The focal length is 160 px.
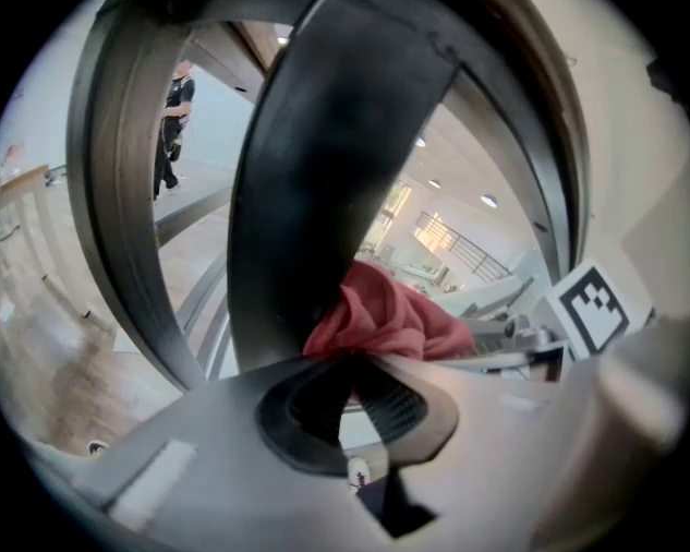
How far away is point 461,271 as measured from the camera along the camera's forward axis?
500.6 centimetres

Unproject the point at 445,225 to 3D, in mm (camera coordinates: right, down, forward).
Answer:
(4302, -2137, 6113)

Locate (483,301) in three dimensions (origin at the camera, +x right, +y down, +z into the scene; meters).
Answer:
(3.075, 0.614, 2.973)

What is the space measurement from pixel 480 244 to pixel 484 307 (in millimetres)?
2745

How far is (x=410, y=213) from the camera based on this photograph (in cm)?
753.7

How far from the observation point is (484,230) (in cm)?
455.5

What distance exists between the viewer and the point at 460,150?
3.507m

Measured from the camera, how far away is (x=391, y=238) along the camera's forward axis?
8.274 m

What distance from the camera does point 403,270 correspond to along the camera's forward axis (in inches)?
368.73

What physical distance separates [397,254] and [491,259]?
506.9 centimetres

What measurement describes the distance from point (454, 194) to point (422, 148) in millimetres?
2708

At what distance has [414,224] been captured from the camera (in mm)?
7852

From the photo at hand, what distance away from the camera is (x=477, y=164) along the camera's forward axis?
3595 mm

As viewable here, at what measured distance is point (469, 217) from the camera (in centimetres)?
517.4

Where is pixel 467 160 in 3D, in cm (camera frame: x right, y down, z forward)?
(402.5, -373.1, 383.3)
